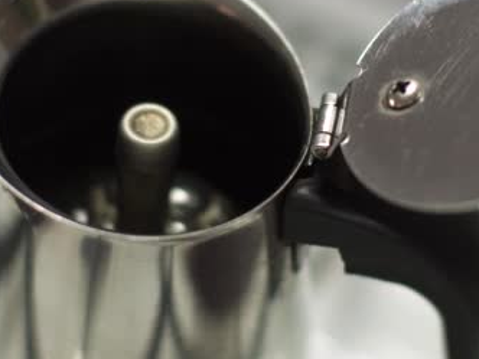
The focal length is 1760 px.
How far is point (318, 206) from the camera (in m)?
0.375
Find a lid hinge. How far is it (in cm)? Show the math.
Pixel: (328, 127)
Edges: (321, 159), (334, 94)
Size in pixels = √((334 - 321)² + (159 - 94)²) = 66 px
Physical size ≈ 1.4 cm
Distance from the camera = focal length × physical size / size in pixels = 1760 × 1.4 / 66 = 37.3 cm
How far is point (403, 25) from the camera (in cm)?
39.0
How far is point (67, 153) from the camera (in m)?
0.438
